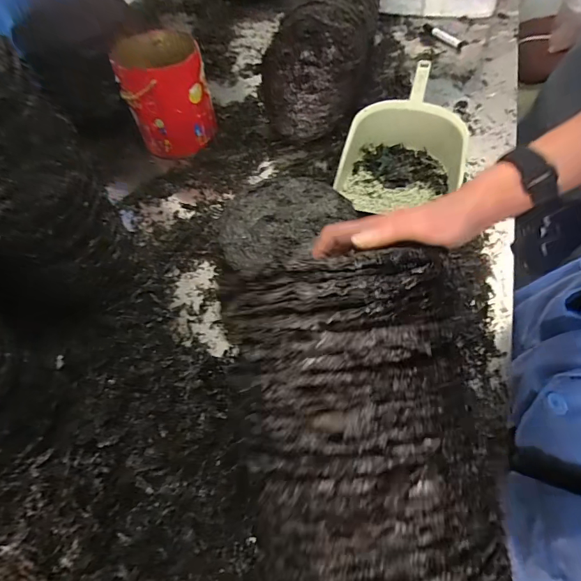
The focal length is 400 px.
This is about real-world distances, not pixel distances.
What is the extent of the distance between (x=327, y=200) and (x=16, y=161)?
0.394m

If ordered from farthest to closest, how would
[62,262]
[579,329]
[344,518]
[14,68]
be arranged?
[62,262], [14,68], [579,329], [344,518]

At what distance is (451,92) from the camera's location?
90.7 cm

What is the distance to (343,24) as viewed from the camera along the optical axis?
2.506 ft

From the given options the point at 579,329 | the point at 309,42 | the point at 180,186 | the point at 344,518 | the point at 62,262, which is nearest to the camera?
the point at 344,518

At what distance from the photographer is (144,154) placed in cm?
86.2

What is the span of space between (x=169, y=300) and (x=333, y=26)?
58.1cm

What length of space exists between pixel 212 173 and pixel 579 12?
1164 millimetres

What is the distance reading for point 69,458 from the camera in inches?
20.11

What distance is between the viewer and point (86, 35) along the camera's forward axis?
2.543ft

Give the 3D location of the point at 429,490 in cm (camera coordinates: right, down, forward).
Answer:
(9.2, 13.2, 26.5)

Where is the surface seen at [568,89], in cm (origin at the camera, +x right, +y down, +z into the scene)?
(74.9, -54.3, 108.3)

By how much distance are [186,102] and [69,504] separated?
27.26 inches

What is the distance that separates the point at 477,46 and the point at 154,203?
88.5 centimetres

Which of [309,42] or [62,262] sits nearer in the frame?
[62,262]

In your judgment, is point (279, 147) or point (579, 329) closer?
point (579, 329)

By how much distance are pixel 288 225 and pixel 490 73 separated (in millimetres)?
726

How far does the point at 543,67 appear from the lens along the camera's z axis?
4.007 ft

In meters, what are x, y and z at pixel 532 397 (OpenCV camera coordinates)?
(0.249, 0.110, 0.414)

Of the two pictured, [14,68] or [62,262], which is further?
[62,262]

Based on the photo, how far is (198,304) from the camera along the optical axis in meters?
0.680

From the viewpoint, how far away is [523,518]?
437 mm

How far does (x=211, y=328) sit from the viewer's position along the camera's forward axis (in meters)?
0.655
